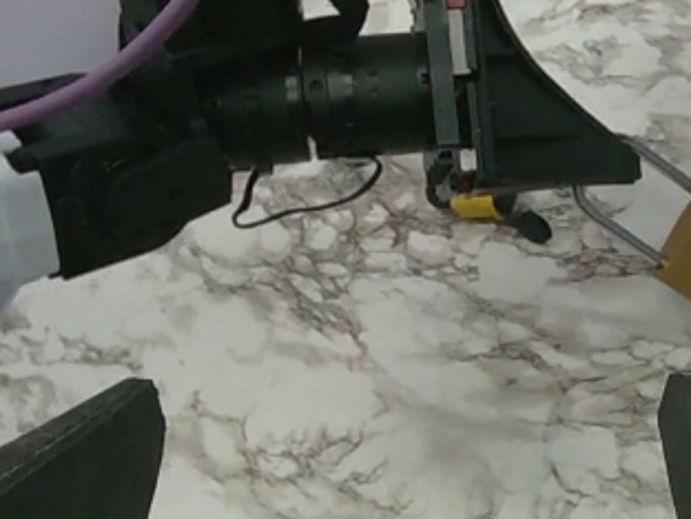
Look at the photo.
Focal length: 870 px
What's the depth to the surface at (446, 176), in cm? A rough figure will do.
I'd estimate 39 cm.

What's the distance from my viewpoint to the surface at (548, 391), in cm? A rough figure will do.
That's 51 cm.

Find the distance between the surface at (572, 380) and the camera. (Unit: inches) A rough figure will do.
20 in.

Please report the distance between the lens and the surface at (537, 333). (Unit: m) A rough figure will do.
Around 0.53 m.

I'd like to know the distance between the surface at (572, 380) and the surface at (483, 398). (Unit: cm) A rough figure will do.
About 6 cm, straight-line.

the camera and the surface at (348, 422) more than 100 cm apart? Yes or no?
No.

